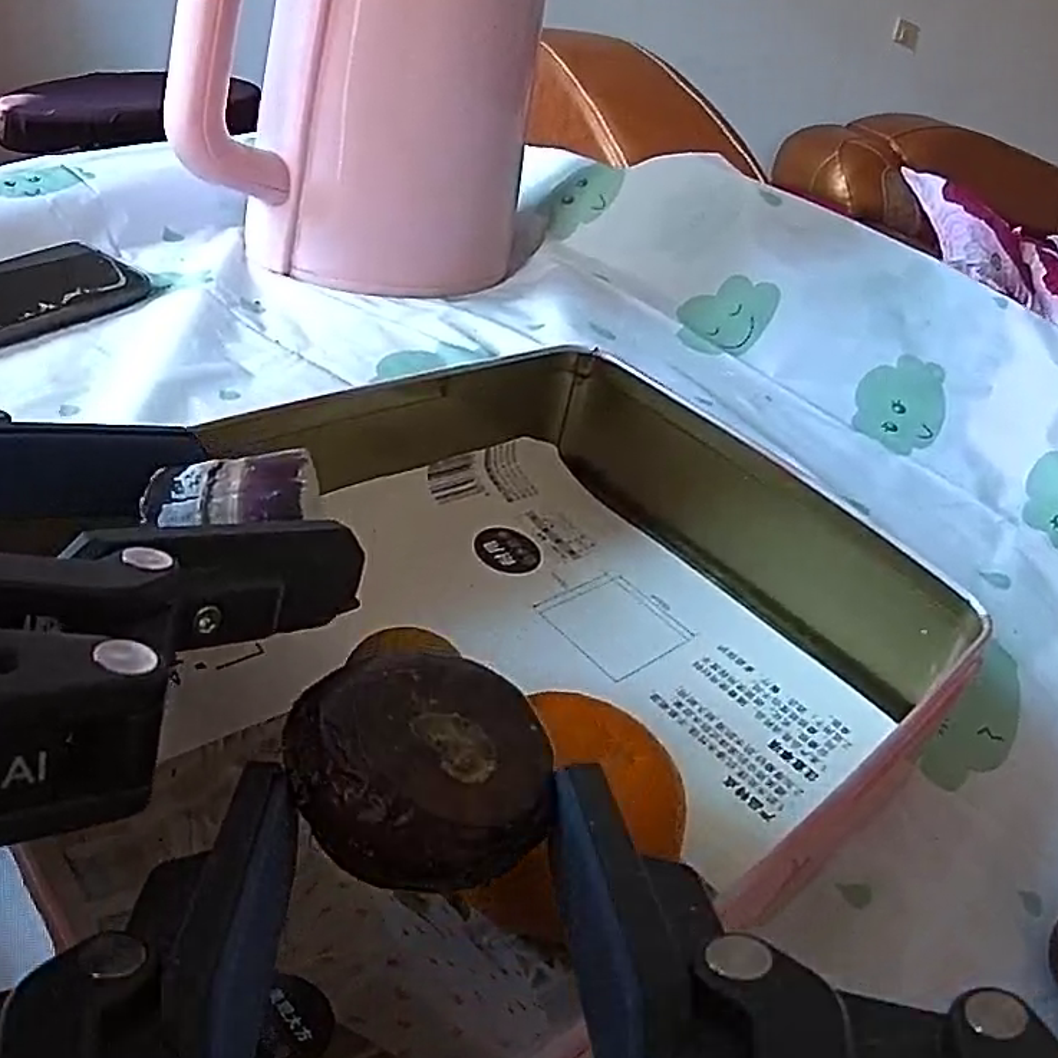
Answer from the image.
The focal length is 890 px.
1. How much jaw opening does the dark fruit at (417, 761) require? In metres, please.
Something like 0.036 m.
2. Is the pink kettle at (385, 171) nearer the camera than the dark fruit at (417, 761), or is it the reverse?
The dark fruit is nearer the lens.
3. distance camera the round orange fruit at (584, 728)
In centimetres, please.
Estimated at 15.2 cm.
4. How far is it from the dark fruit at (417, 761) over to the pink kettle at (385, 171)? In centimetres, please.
My estimate is 32.6 cm.
